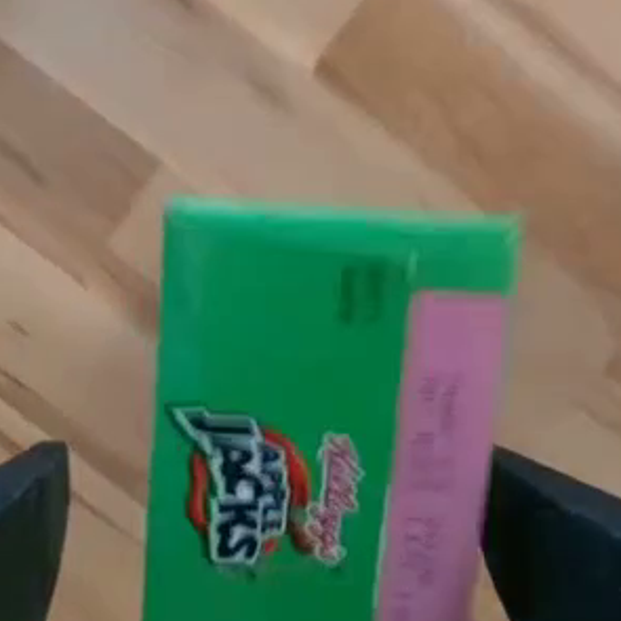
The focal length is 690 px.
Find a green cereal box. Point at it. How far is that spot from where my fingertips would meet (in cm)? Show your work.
Where the fingertips would meet: at (278, 473), depth ~ 10.9 cm
Green cereal box: at (335, 306), depth ~ 7.9 cm
Ahead = object depth - fingertip depth = 7.9 - 10.9 = -3.0 cm
Right of the fingertips ~ 0.4 cm
Down from the fingertips ~ -2.4 cm
Total distance = sqrt(ahead**2 + right**2 + down**2) = sqrt((-3.0)**2 + 0.4**2 + (-2.4)**2) = 3.9 cm
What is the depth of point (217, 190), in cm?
19.9
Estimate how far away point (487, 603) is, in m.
0.211
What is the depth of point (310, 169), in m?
0.196
